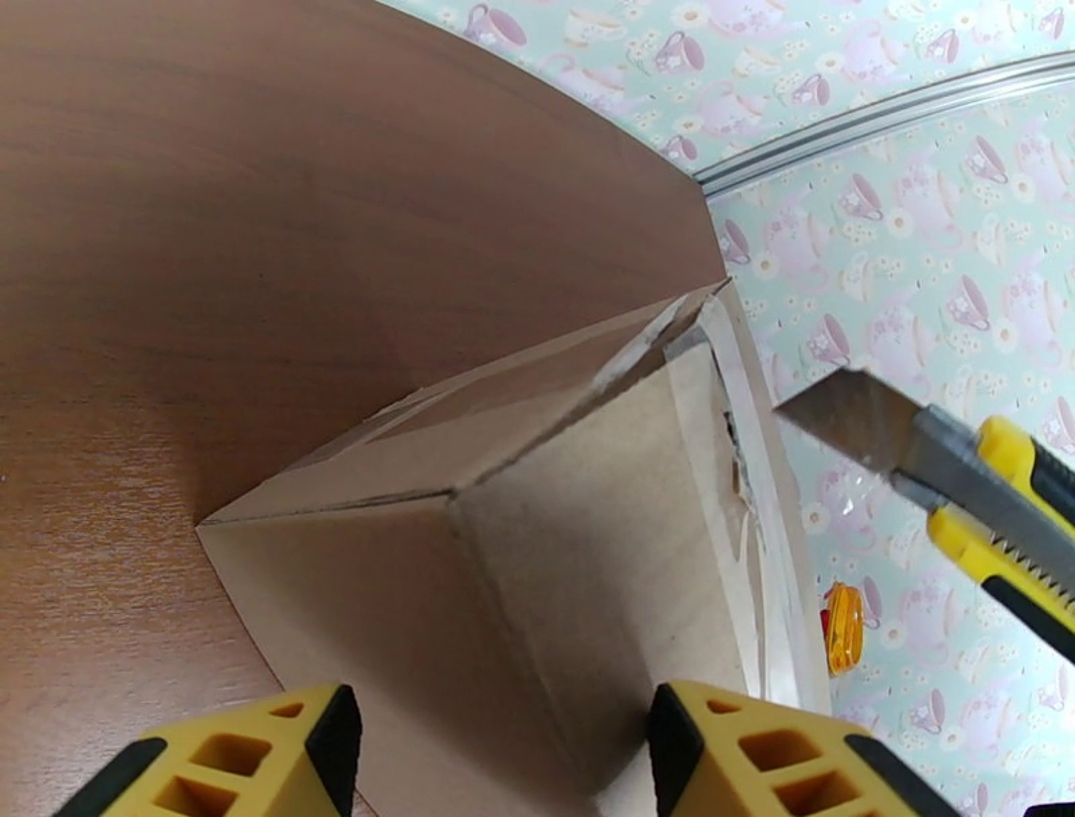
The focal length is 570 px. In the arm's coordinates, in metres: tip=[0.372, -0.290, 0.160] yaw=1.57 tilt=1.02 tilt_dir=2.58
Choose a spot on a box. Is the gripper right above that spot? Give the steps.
Box: pixel (538, 538)
Spot straight below the gripper: (523, 700)
Gap right in the image ≈ -0.011 m (measured parallel to the ground, though from here the point appears right of the landing spot)
Gap up in the image ≈ 0.027 m
Image right, in the arm's axes = (cos(yaw), sin(yaw)) = (cos(1.57), sin(1.57)) = (0.001, 1.000)
Image up, in the arm's axes = (-sin(yaw), cos(yaw)) = (-1.000, 0.001)
Move = gap right * image right + gap up * image up = -0.011 * (0.001, 1.000) + 0.027 * (-1.000, 0.001) = (-0.027, -0.011) m
New position = tip + move = (0.372, -0.290) + (-0.027, -0.011) = (0.345, -0.301) m
Distance to move = sqrt((-0.027)^2 + (-0.011)^2) = 0.029 m
Lined up (within 0.02 m)? 0.029 >= 0.02, so no
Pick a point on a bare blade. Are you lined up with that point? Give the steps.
Bare blade: pixel (866, 419)
Spot straight below the gripper: (523, 700)
Gap right in the image ≈ 0.038 m
Gap up in the image ≈ 0.047 m
Image right, in the arm's axes = (cos(yaw), sin(yaw)) = (cos(1.57), sin(1.57)) = (0.001, 1.000)
Image up, in the arm's axes = (-sin(yaw), cos(yaw)) = (-1.000, 0.001)
Move = gap right * image right + gap up * image up = 0.038 * (0.001, 1.000) + 0.047 * (-1.000, 0.001) = (-0.047, 0.038) m
New position = tip + move = (0.372, -0.290) + (-0.047, 0.038) = (0.325, -0.252) m
Distance to move = sqrt((-0.047)^2 + 0.038^2) = 0.060 m
Lined up (within 0.02 m)? 0.060 >= 0.02, so no
